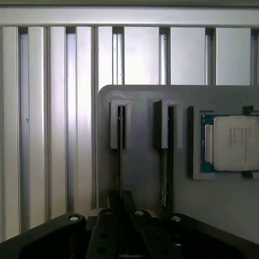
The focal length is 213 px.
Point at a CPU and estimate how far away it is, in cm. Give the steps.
Location: (233, 143)
Edge pixels: (234, 115), (234, 171)
Size in pixels = 171 - 115 = 56 px
True size ~ 4.2 cm
Depth = focal length * true size / size in pixels = 213 * 4.2 / 56 = 16.0 cm
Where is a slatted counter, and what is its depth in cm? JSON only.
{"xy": [12, 135], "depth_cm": 17.8}
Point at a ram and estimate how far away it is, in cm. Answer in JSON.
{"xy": [120, 156], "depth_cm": 16.0}
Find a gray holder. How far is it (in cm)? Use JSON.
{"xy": [141, 178], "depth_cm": 17.3}
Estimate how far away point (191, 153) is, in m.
0.168
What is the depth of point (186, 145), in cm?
17.2
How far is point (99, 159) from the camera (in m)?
0.174
